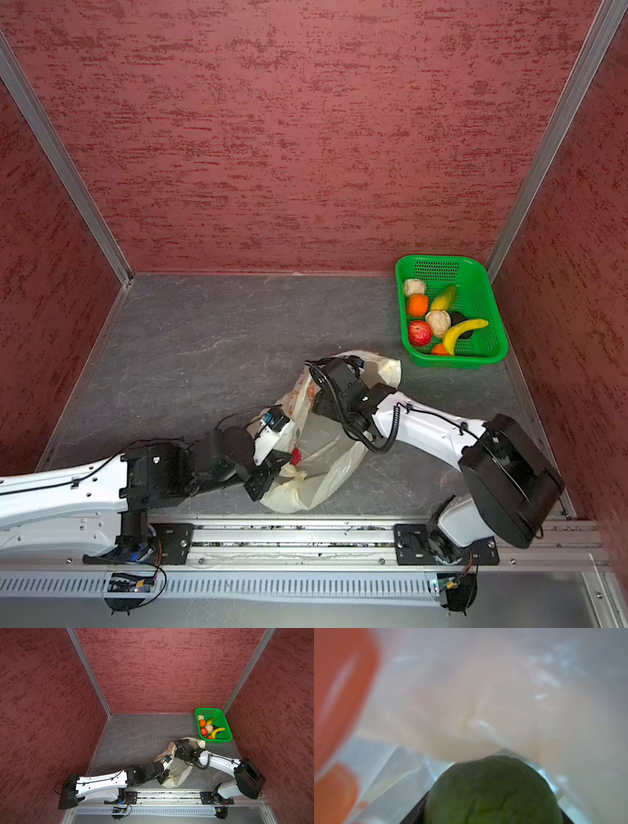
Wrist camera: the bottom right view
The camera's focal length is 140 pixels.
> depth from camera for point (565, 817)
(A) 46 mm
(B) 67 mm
(B)
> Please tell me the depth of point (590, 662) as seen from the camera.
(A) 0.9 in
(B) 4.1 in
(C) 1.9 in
(B)
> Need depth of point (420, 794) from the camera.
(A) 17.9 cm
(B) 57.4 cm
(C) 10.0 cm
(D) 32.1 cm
(A)
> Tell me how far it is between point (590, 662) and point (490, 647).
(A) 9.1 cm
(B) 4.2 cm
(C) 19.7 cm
(A)
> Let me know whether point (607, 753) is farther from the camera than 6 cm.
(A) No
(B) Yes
(B)
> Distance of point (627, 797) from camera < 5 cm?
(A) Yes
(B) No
(B)
